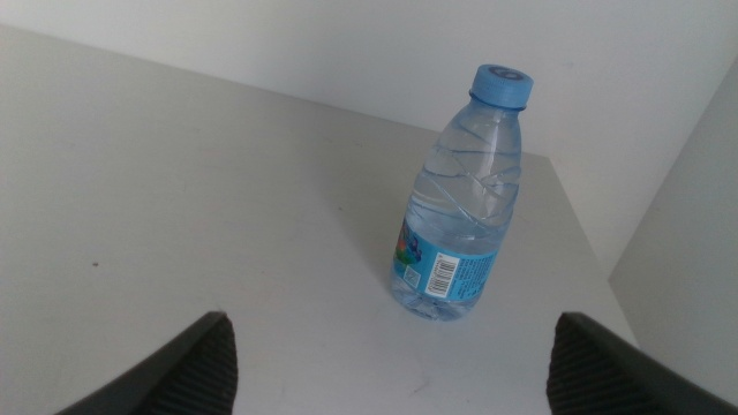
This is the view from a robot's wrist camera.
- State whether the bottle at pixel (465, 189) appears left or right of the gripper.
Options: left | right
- right
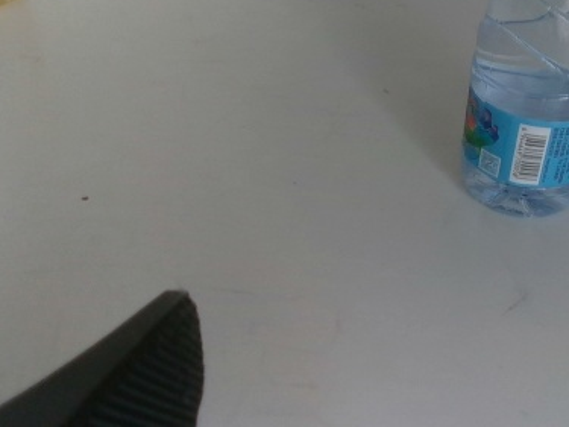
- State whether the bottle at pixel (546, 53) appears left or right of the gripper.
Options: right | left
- right
